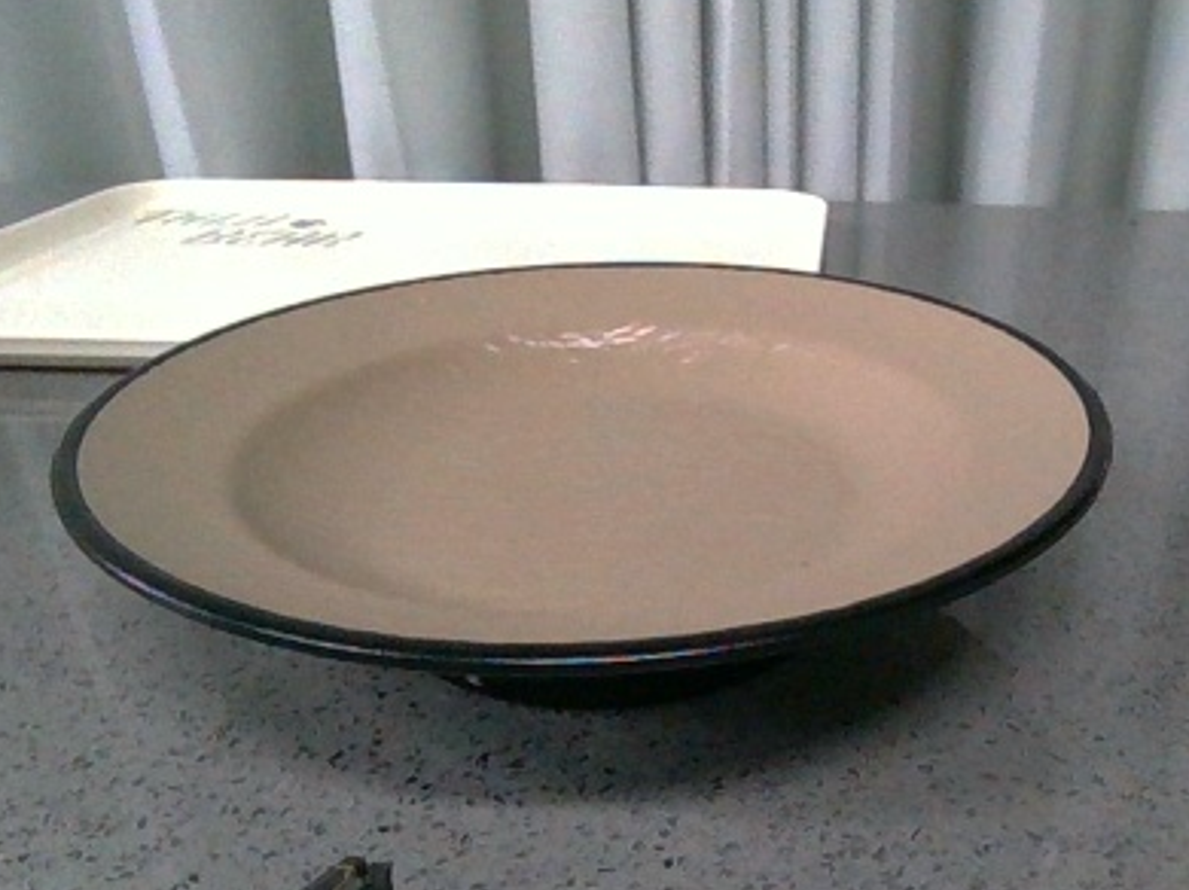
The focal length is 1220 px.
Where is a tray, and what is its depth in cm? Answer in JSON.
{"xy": [129, 272], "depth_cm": 53.3}
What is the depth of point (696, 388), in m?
0.340
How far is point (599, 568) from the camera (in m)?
0.273
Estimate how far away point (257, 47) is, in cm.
69.1
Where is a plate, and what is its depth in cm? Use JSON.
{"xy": [556, 473], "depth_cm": 31.0}
